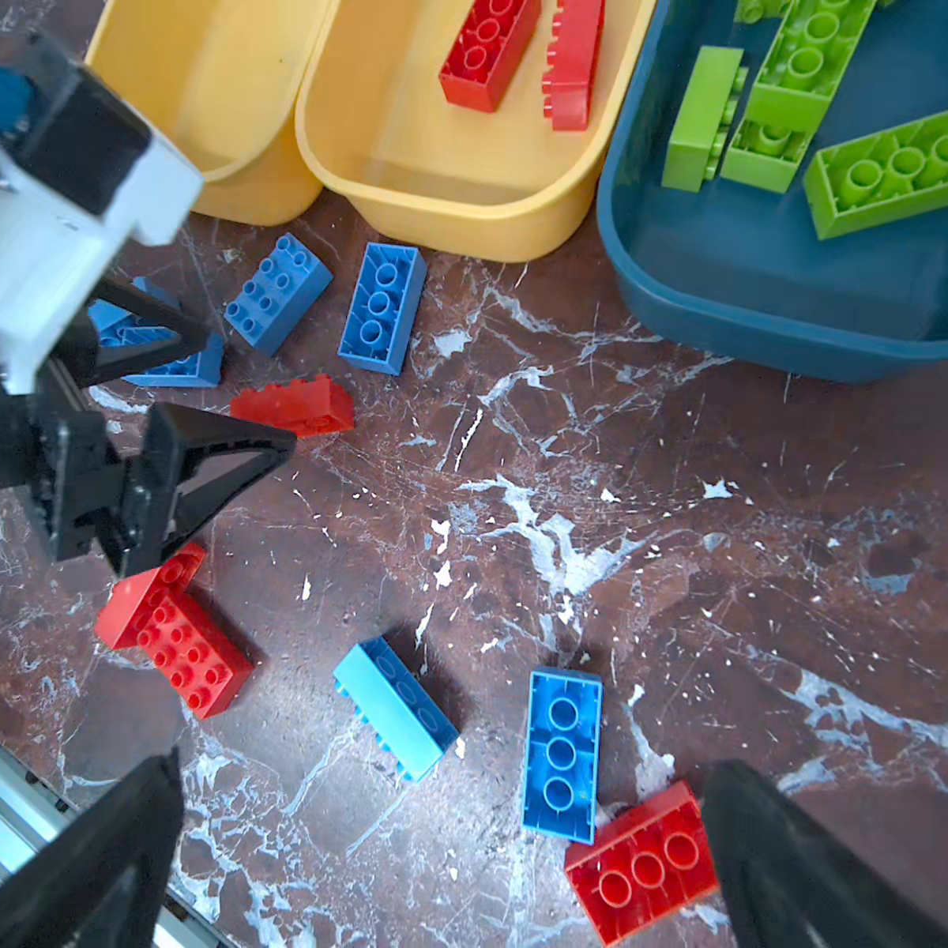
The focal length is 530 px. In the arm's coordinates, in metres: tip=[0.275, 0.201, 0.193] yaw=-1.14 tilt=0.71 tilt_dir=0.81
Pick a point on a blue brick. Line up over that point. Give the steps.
Blue brick: pixel (562, 693)
Where the gripper would land: (540, 651)
Gap right in the picture ≈ 0.011 m
Gap up in the picture ≈ -0.015 m
Picture right, in the arm's axes = (cos(yaw), sin(yaw)) = (cos(-1.14), sin(-1.14)) = (0.418, -0.909)
Picture up, in the arm's axes = (-sin(yaw), cos(yaw)) = (0.909, 0.418)
Move = gap right × picture right + gap up × picture up = 0.011 × (0.418, -0.909) + (-0.015) × (0.909, 0.418) = (-0.009, -0.016) m
Goal = tip + move = (0.275, 0.201) + (-0.009, -0.016) = (0.266, 0.185) m
Distance to move = √((-0.009)² + (-0.016)²) = 0.018 m
Already lined up (within 0.02 m)? 0.018 < 0.02, so yes
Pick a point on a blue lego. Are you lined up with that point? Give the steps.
Blue lego: pixel (415, 732)
Where the gripper would land: (540, 651)
Gap right in the picture ≈ -0.055 m
Gap up in the picture ≈ -0.032 m
Picture right, in the arm's axes = (cos(yaw), sin(yaw)) = (cos(-1.14), sin(-1.14)) = (0.418, -0.909)
Picture up, in the arm's axes = (-sin(yaw), cos(yaw)) = (0.909, 0.418)
Move = gap right × picture right + gap up × picture up = -0.055 × (0.418, -0.909) + (-0.032) × (0.909, 0.418) = (-0.052, 0.037) m
Goal = tip + move = (0.275, 0.201) + (-0.052, 0.037) = (0.223, 0.238) m
Distance to move = √((-0.052)² + 0.037²) = 0.064 m
Lined up (within 0.02 m)? 0.064 ≥ 0.02, so no
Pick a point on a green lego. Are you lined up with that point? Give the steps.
Green lego: pixel (926, 166)
Where the gripper would land: (540, 651)
Gap right in the picture ≈ 0.177 m
Gap up in the picture ≈ 0.200 m
Picture right, in the arm's axes = (cos(yaw), sin(yaw)) = (cos(-1.14), sin(-1.14)) = (0.418, -0.909)
Picture up, in the arm's axes = (-sin(yaw), cos(yaw)) = (0.909, 0.418)
Move = gap right × picture right + gap up × picture up = 0.177 × (0.418, -0.909) + 0.200 × (0.909, 0.418) = (0.256, -0.077) m
Goal = tip + move = (0.275, 0.201) + (0.256, -0.077) = (0.531, 0.124) m
Distance to move = √(0.256² + (-0.077)²) = 0.267 m
Lined up (within 0.02 m)? 0.267 ≥ 0.02, so no
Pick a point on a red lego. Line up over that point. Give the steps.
Red lego: pixel (641, 874)
Where the gripper would land: (540, 651)
Gap right in the picture ≈ 0.042 m
Gap up in the picture ≈ -0.082 m
Picture right, in the arm's axes = (cos(yaw), sin(yaw)) = (cos(-1.14), sin(-1.14)) = (0.418, -0.909)
Picture up, in the arm's axes = (-sin(yaw), cos(yaw)) = (0.909, 0.418)
Move = gap right × picture right + gap up × picture up = 0.042 × (0.418, -0.909) + (-0.082) × (0.909, 0.418) = (-0.057, -0.072) m
Goal = tip + move = (0.275, 0.201) + (-0.057, -0.072) = (0.218, 0.129) m
Distance to move = √((-0.057)² + (-0.072)²) = 0.092 m
Already lined up (within 0.02 m)? 0.092 ≥ 0.02, so no
